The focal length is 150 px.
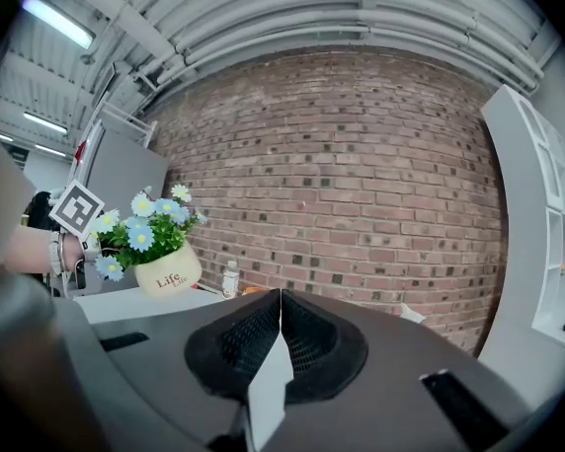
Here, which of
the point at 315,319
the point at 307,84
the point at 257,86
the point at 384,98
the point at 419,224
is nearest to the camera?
the point at 315,319

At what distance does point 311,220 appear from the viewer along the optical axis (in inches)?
24.93

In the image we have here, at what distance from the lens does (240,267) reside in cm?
71.5

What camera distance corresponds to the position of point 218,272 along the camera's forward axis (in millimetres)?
749

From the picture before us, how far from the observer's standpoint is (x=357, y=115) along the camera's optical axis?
1.945 feet

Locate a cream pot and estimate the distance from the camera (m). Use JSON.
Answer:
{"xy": [168, 270], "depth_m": 0.212}

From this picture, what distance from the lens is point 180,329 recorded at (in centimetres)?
5.2

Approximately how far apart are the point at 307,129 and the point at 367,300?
0.837 metres

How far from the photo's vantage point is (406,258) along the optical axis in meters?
0.509

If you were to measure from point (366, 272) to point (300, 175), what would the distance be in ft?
1.681

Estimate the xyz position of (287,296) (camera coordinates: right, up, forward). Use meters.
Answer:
(0.004, -0.050, 0.100)

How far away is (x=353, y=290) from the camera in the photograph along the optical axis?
1.849ft

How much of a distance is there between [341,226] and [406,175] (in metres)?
0.380

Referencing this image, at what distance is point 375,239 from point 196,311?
0.646 metres

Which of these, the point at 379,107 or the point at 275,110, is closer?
the point at 379,107

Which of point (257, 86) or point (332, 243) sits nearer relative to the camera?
point (332, 243)

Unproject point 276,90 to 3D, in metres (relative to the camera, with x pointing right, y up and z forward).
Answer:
(-0.039, 0.847, 0.730)

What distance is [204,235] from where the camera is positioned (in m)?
0.791
